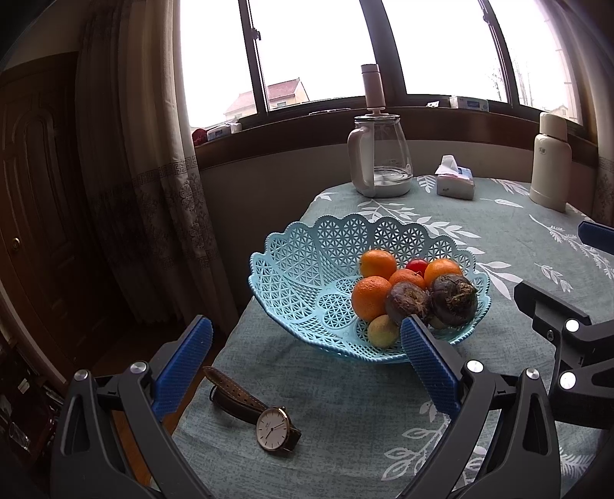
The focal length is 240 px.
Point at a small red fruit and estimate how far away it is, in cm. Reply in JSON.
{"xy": [418, 265], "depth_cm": 22.7}
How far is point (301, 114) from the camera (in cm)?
83.1
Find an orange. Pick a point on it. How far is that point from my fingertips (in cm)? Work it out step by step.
Where the fingertips would meet: pixel (304, 313), depth: about 13.1 cm
Orange: pixel (369, 293), depth: about 19.0 cm
Forward = object depth - fingertip depth = 19.0 - 13.1 = 5.9 cm
Right of the fingertips: about 5.4 cm
Down from the fingertips: about 0.0 cm
Distance = sqrt(forward^2 + right^2 + down^2) = sqrt(5.9^2 + 5.4^2 + 0.0^2) = 8.0 cm
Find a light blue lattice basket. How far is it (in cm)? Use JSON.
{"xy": [303, 279], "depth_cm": 25.3}
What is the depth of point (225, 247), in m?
1.082
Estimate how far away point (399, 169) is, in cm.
49.6
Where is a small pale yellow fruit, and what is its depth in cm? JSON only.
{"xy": [382, 333], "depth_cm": 16.7}
